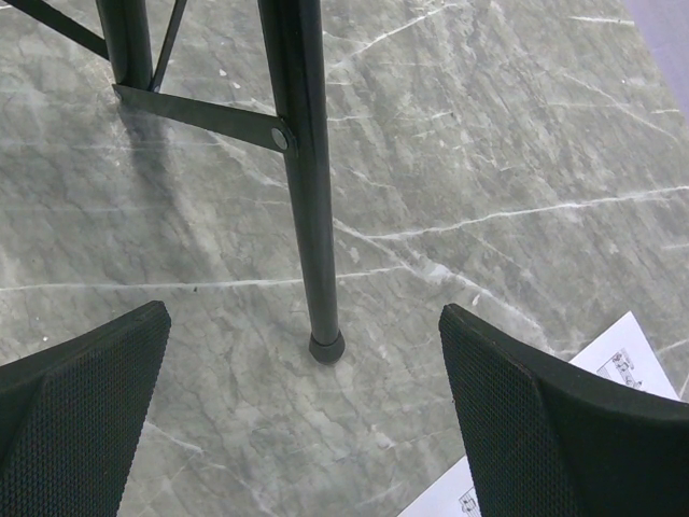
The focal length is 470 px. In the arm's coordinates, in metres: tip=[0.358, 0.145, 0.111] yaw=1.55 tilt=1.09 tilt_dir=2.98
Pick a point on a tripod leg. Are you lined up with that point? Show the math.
Tripod leg: at (292, 29)
Going straight down, the gripper lands at: (253, 329)
Offset right in the picture ≈ -0.016 m (as if seen from straight overhead; perspective puts the point's pixel right of the landing spot)
Offset up in the picture ≈ 0.057 m
Picture right, in the arm's axes = (cos(yaw), sin(yaw)) = (cos(1.55), sin(1.55)) = (0.021, 1.000)
Picture up, in the arm's axes = (-sin(yaw), cos(yaw)) = (-1.000, 0.021)
Move = offset right · picture right + offset up · picture up = -0.016 · (0.021, 1.000) + 0.057 · (-1.000, 0.021) = (-0.057, -0.015) m
Goal = tip + move = (0.358, 0.145) + (-0.057, -0.015) = (0.301, 0.130) m
Length of the move = √((-0.057)² + (-0.015)²) = 0.059 m
Lined up (within 0.02 m)? 0.059 ≥ 0.02, so no
